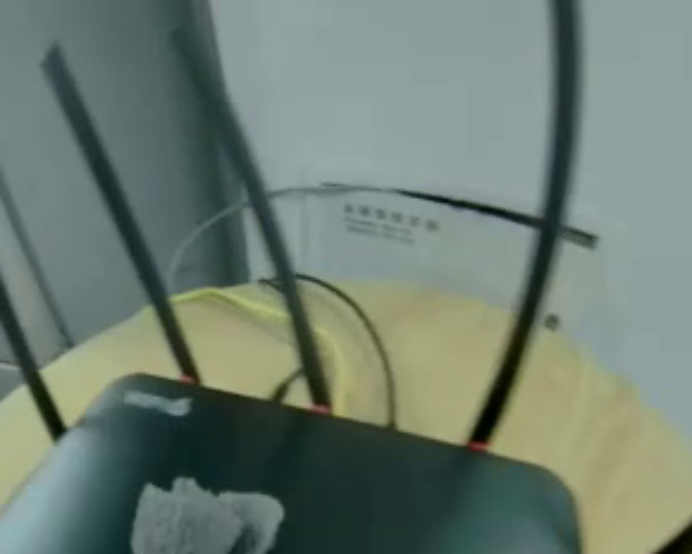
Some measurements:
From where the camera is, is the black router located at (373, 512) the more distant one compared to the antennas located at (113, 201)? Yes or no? no
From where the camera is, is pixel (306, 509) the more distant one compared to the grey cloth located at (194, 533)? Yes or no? yes
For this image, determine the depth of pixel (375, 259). It's 46.4 centimetres away.
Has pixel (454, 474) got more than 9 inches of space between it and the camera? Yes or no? no
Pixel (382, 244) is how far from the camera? 45.5 centimetres.
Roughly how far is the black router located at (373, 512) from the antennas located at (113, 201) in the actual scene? ~18.5 centimetres
